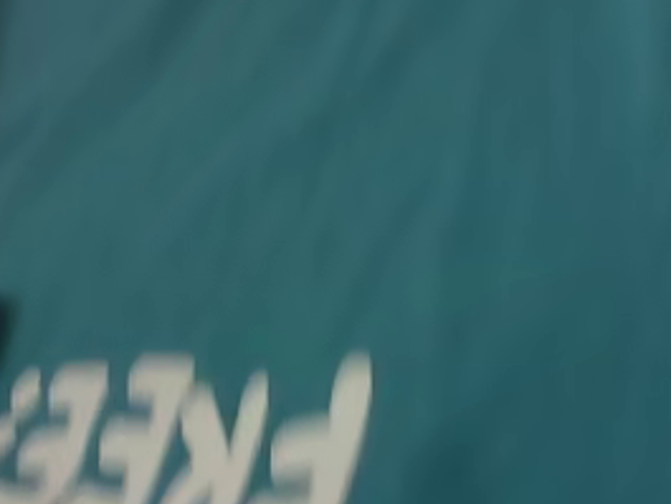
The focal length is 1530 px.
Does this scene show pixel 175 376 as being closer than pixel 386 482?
No

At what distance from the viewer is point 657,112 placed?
349mm

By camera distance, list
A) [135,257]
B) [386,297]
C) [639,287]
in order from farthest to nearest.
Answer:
[135,257] > [386,297] > [639,287]

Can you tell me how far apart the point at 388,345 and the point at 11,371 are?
0.175 metres

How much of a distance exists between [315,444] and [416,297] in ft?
0.144

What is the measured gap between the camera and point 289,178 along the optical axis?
446 mm

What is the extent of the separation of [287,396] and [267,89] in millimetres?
125

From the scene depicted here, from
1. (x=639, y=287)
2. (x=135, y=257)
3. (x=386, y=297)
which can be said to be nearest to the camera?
(x=639, y=287)

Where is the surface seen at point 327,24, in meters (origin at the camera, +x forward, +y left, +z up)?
(0.475, 0.002, 0.070)

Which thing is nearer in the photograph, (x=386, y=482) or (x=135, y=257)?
(x=386, y=482)

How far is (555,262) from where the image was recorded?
1.142 feet

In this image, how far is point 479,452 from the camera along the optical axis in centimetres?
33.4

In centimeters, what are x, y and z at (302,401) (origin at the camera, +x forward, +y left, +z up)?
(38.7, 0.8, -3.8)

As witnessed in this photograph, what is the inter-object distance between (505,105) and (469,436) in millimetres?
95

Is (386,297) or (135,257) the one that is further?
(135,257)

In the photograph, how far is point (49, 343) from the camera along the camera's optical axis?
0.493 meters

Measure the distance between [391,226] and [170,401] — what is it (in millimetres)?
84

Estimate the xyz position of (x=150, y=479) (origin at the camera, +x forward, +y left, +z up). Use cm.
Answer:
(41.6, 5.1, -6.2)

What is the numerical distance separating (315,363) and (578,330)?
8.4cm

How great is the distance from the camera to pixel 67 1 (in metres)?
0.632

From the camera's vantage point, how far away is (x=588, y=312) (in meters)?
0.333

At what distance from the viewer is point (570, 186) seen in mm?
357

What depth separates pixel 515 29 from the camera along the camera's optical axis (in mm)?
406
